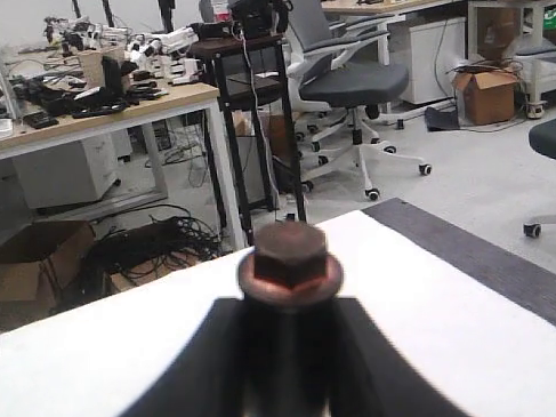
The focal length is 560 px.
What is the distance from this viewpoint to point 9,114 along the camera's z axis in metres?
1.768

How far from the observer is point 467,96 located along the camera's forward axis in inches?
128.34

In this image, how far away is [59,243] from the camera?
217.4cm

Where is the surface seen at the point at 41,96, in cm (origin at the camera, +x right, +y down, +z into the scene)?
(-80.9, -38.4, 192.2)

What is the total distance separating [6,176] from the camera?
11.312 feet

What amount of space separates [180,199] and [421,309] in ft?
7.858

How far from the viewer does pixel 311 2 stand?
2.554 metres

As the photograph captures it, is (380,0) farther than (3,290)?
Yes

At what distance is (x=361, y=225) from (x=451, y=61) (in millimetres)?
3024

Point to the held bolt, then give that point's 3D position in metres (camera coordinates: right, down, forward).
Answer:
(288, 262), at (0.002, 0.010, 0.102)

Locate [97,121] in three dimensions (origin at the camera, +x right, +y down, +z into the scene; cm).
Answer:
(-53.9, -26.0, 167.3)

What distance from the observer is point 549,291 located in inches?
23.31

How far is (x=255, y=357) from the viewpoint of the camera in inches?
4.30

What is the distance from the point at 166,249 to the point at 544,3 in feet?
7.861

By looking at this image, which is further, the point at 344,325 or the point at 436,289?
the point at 436,289

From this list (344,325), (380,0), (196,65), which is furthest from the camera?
(380,0)

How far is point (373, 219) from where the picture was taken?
810mm

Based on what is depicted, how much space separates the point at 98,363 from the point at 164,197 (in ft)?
7.874
